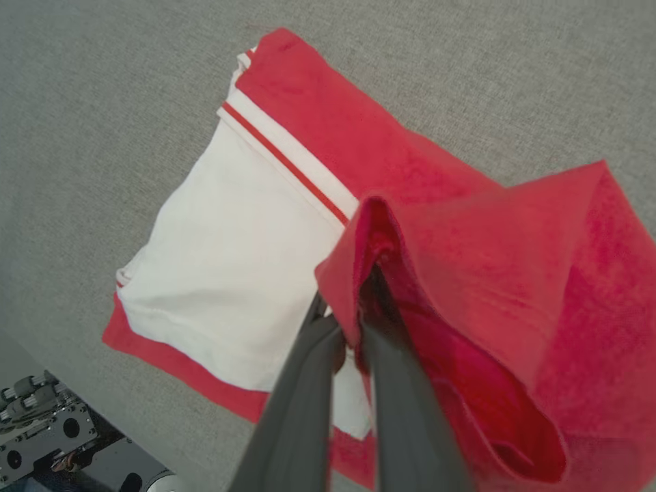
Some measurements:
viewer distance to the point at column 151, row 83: 20 cm
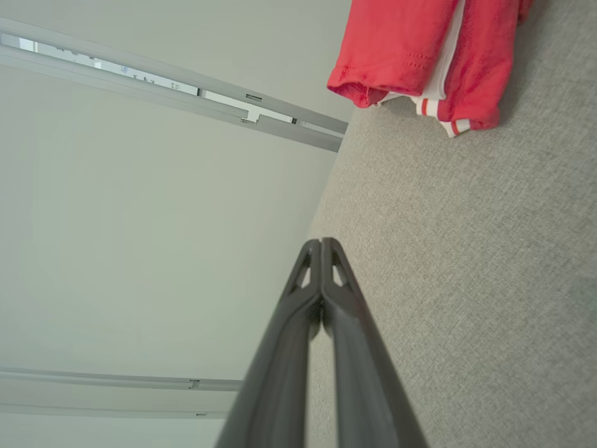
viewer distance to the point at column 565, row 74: 13 cm
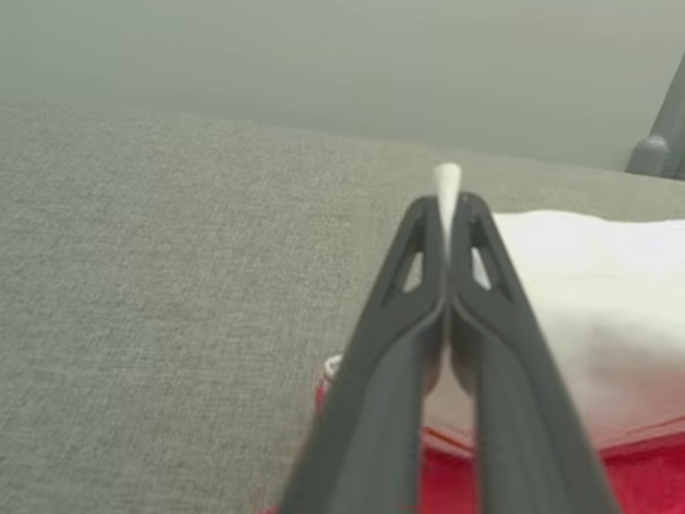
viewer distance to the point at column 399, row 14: 58 cm
